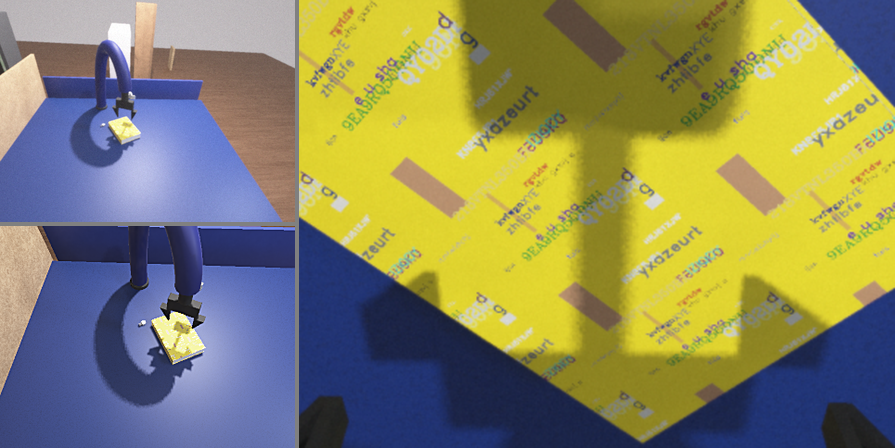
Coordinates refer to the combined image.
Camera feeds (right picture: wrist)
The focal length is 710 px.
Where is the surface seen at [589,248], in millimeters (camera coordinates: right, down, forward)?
(-2, 7, 211)

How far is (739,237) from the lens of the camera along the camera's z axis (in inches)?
8.19

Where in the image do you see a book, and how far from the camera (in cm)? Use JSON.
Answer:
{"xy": [547, 106], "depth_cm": 18.3}

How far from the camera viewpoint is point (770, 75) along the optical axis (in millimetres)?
178

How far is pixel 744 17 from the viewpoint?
0.554 feet

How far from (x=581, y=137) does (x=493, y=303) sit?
0.216 ft

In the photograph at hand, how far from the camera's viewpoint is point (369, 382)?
297 millimetres

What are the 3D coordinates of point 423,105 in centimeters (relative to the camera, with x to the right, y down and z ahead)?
(-4.5, -3.1, 18.3)

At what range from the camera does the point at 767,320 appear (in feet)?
0.746

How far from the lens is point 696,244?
8.25 inches

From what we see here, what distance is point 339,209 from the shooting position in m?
0.202

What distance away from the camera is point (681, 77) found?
17.8cm

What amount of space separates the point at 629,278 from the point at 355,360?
0.446ft

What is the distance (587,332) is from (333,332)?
11.3 cm
